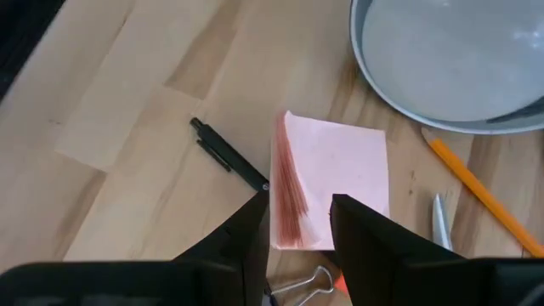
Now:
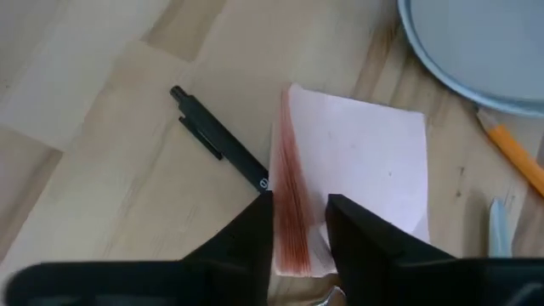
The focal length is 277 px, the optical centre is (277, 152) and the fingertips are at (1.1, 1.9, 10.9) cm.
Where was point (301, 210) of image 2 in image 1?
[293, 201]
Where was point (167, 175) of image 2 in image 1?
[189, 185]
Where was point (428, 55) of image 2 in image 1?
[382, 90]
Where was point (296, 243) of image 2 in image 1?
[290, 224]
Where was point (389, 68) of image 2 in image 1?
[354, 98]
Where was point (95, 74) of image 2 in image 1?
[129, 112]
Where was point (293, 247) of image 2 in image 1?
[288, 227]
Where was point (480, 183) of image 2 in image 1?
[426, 183]
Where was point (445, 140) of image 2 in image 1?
[400, 151]
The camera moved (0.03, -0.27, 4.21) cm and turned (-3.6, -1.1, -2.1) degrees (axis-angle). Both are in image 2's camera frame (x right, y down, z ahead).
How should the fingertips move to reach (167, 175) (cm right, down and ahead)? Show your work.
Match in image 1: (189, 185)
Lens distortion: small
Corrected for the turn = (189, 185) rotated by (3.6, 1.1, 2.1) degrees = (194, 164)
Shift in x = 194 - 167 = 27 px
Pixels from centre = 194 - 277 = -83 px
Depth = (focal length * move right - pixels from centre * move ahead) / shift = (277 * 0.03 - (-83) * 4.21) / 27 = (8.31 - (-349.43)) / 27 = 357.74 / 27 = 13.2 cm
Right of the camera = (x - centre x) * depth / focal length = (167 - 277) * 13.2 / 277 = -5.2 cm
Down from the camera = (y - centre y) * depth / focal length = (175 - 152) * 13.2 / 277 = 1.1 cm
Offset = (right, down, depth) - fingertips = (-5.2, 1.1, 13.2) - (1.1, 1.9, 10.9) = (-6.3, -0.8, 2.3) cm
Is that point where the fingertips would close? no
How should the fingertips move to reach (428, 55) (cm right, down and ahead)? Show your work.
Match in image 1: (382, 90)
Lens distortion: small
Corrected for the turn = (382, 90) rotated by (3.6, 1.1, 2.1) degrees = (392, 75)
Shift in x = 392 - 428 = -36 px
Pixels from centre = 392 - 277 = 115 px
Depth = (focal length * move right - pixels from centre * move ahead) / shift = (277 * 0.03 - 115 * 4.21) / (-36) = (8.31 - 484.15) / (-36) = -475.84 / (-36) = 13.2 cm
Right of the camera = (x - centre x) * depth / focal length = (428 - 277) * 13.2 / 277 = 7.2 cm
Down from the camera = (y - centre y) * depth / focal length = (55 - 152) * 13.2 / 277 = -4.6 cm
Offset = (right, down, depth) - fingertips = (7.2, -4.6, 13.2) - (1.1, 1.9, 10.9) = (6.1, -6.5, 2.3) cm
Is that point where the fingertips would close? no
